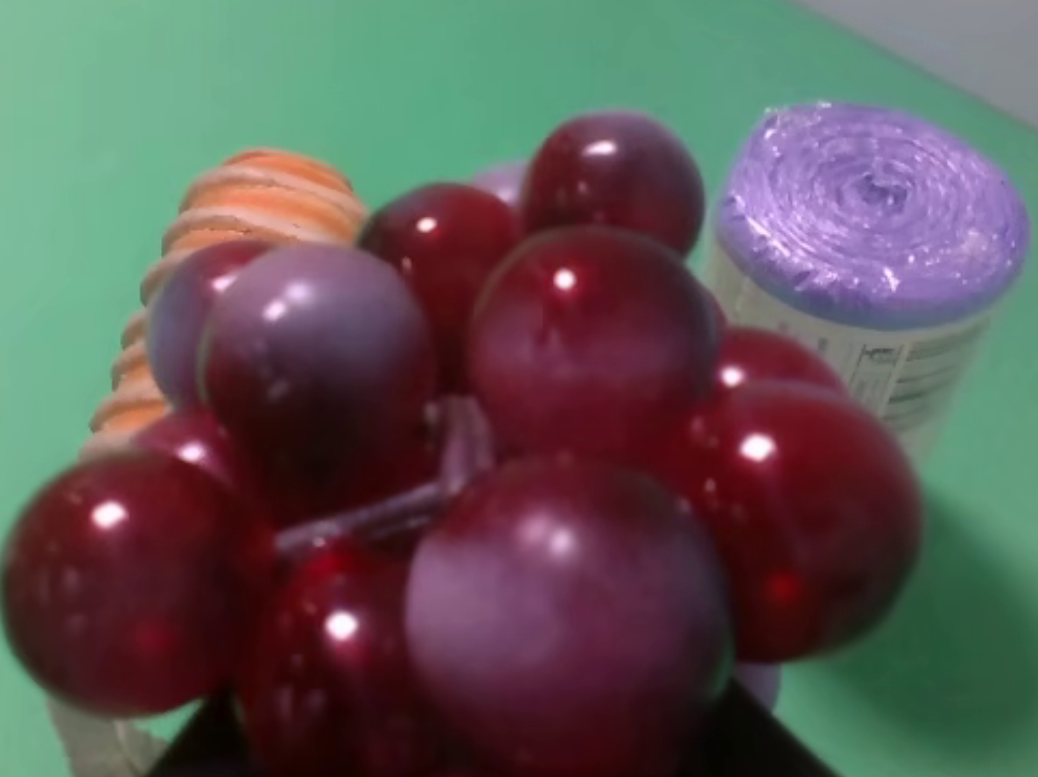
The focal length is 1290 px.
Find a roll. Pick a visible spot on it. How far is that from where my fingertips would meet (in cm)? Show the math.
Where the fingertips would meet: pixel (448, 651), depth ≈ 12.0 cm
Roll: pixel (871, 244), depth ≈ 26.3 cm
Forward = object depth − fingertip depth = 26.3 − 12.0 = 14.3 cm
Right of the fingertips ≈ 9.0 cm
Down from the fingertips ≈ -4.6 cm
Total distance = √(forward² + right² + down²) = √(14.3² + 9.0² + (-4.6)²) = 17.5 cm
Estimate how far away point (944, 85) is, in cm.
48.4
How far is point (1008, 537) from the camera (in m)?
0.35
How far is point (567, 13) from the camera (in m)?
0.52
